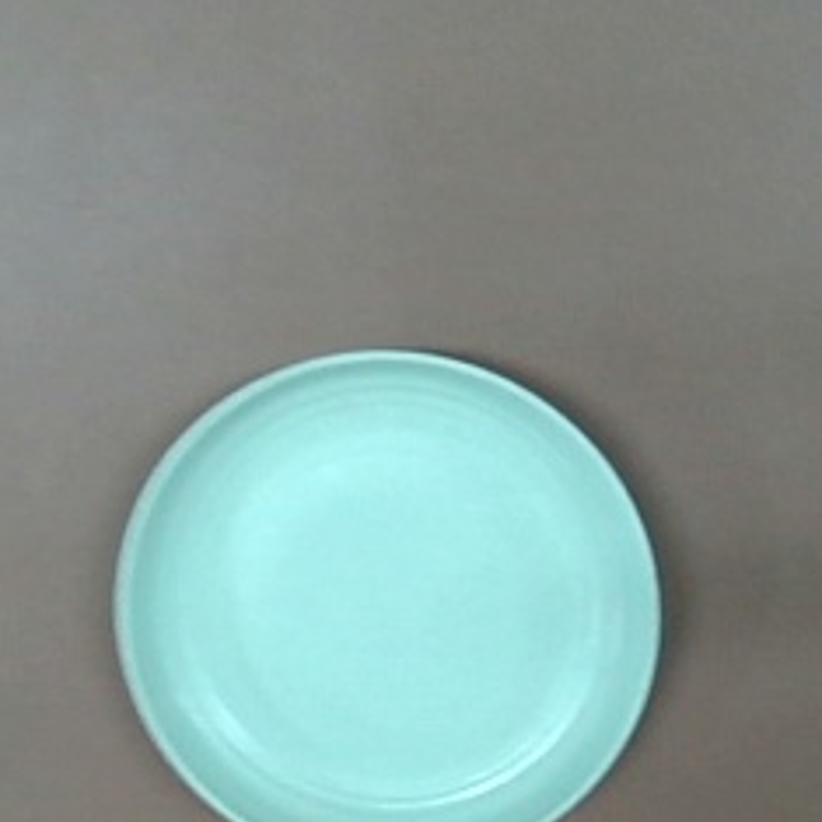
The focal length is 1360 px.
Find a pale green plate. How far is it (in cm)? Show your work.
Position in the image: (386, 603)
Edges: (117, 610), (659, 610)
Size in the image = 659 - 117 = 542 px
Actual size ≈ 20.1 cm
Distance = focal length * actual size / size in the image = 1360 * 20.1 / 542 = 50.4 cm
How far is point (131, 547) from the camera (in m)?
0.50
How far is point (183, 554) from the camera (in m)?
0.51
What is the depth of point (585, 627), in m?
0.51
